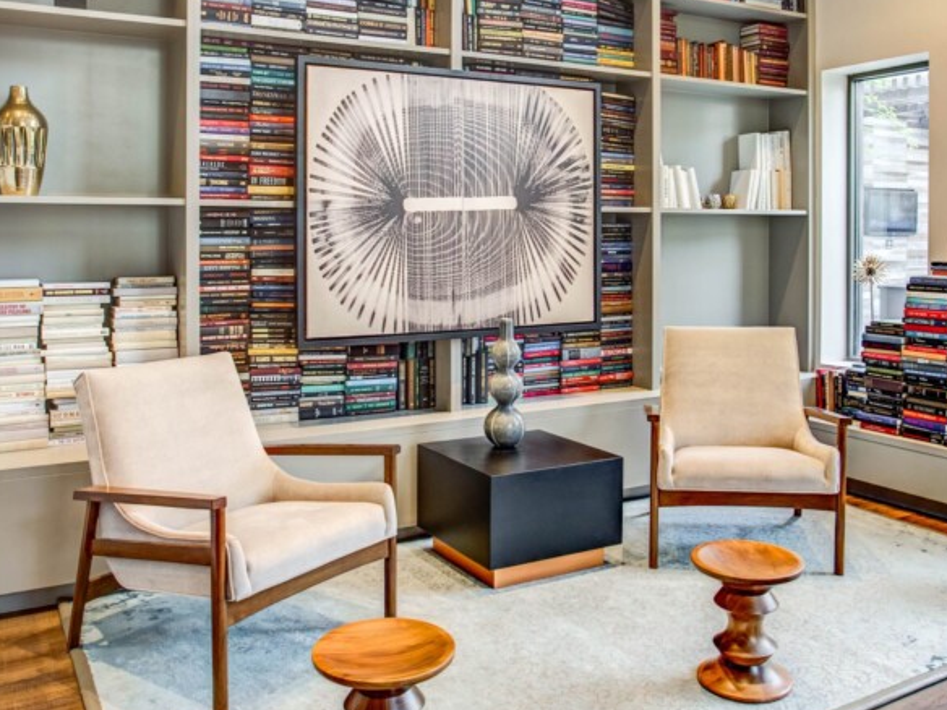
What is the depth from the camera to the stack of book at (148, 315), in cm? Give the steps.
Edge pixels: (142, 276), (142, 362)
Physical size parallel to the image plane ≈ 31.6 cm
Size in pixels = 362 - 276 = 86 px
Focal length ≈ 950 px
Depth = focal length · physical size / size in pixels = 950 · 31.6 / 86 = 349.1 cm
